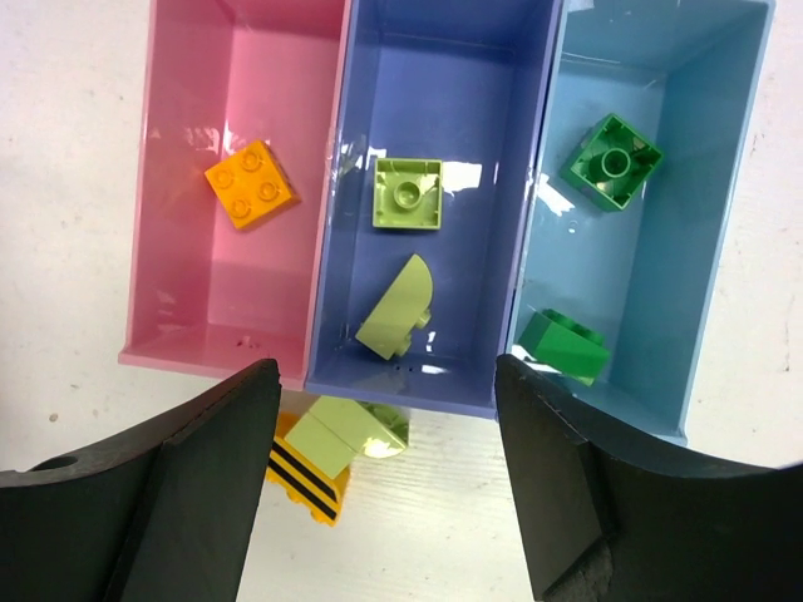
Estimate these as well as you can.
[request] Hit the pink container at 244,72 sideways toward the nearest side edge of the frame. Which way is that, right or left?
[reply] Left
[request] Is a leftward sweep from the image centre the one that risks meeting the light blue container at 673,65?
[reply] No
[request] Would nudging the orange lego at 249,182 a little to the right in the camera's view make the gap between the orange lego at 249,182 and the gripper smaller or larger?
[reply] Smaller
[request] To drop the pink container at 244,72 out of the shot soonest, which way should the camera pan, left or right?
[reply] Right
